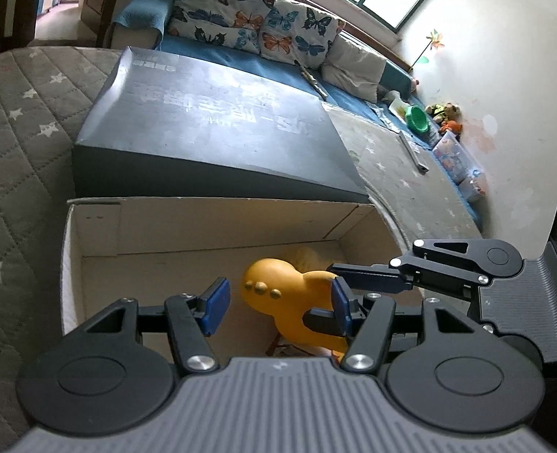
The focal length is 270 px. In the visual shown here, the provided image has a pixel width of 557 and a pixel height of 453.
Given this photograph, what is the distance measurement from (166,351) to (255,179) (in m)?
0.148

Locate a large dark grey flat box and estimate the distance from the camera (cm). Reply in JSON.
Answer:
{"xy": [221, 110], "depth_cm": 23.7}

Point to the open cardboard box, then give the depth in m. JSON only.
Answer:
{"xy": [202, 203], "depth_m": 0.173}

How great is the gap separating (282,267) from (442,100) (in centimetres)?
284.2

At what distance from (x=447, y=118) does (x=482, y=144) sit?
1.416 feet

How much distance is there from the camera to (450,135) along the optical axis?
1.879 meters

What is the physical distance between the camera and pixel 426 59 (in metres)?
2.166

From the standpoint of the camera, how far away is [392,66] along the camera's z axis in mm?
2046

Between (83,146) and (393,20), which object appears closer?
(83,146)

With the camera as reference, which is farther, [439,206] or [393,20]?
[393,20]

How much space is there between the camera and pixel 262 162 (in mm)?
219

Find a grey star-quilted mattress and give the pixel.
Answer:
(20, 136)

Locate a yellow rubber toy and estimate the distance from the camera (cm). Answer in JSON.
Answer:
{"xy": [275, 285], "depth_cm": 16.0}

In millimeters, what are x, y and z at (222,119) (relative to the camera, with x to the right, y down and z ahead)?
(-51, -97, 229)

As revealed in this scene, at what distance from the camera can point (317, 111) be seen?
331 mm

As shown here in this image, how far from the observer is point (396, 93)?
6.989ft

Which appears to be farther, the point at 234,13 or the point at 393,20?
the point at 393,20

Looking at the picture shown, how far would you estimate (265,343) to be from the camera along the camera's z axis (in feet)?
0.671

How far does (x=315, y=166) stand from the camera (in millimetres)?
256

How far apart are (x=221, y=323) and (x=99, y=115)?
18.7 cm

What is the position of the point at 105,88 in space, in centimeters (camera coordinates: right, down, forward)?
(-15.0, -11.8, 17.6)
